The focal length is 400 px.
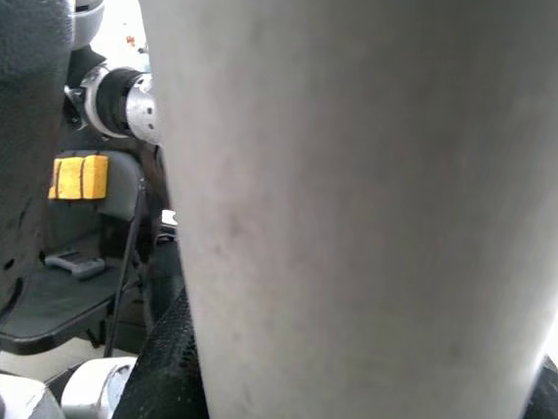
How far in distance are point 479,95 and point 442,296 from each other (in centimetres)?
2.3

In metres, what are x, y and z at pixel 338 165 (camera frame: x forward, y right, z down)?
(0.042, 0.006, -0.005)

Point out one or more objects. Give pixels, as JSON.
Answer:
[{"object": "yellow block", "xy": [79, 177]}]

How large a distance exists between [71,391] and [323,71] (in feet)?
1.189

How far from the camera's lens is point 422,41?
3.6 centimetres

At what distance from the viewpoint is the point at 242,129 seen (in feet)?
0.143

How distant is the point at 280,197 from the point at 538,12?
0.030m

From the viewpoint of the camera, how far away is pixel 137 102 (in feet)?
1.024

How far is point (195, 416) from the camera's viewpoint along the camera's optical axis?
0.062 metres

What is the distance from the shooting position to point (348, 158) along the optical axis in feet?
0.136

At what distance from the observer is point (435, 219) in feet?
0.140

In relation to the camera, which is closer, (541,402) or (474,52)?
(474,52)

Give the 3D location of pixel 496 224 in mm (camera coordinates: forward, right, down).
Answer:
(43, 24, 2)

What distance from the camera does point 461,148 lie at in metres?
0.039

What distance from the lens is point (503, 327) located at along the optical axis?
0.051 metres

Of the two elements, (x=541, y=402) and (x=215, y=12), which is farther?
(x=541, y=402)
